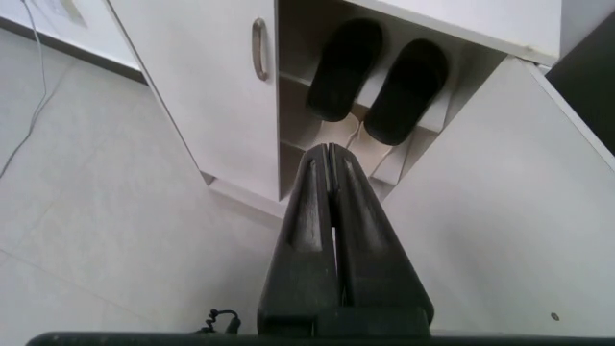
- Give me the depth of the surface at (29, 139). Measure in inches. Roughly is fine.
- About 47 inches.
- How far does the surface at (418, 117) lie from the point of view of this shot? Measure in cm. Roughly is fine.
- About 52 centimeters.
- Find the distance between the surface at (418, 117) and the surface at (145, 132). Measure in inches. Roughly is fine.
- About 41 inches.
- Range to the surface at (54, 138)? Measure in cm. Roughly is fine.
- About 118 centimeters.
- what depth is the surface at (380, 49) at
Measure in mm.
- About 575 millimeters.
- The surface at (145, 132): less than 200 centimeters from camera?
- Yes.
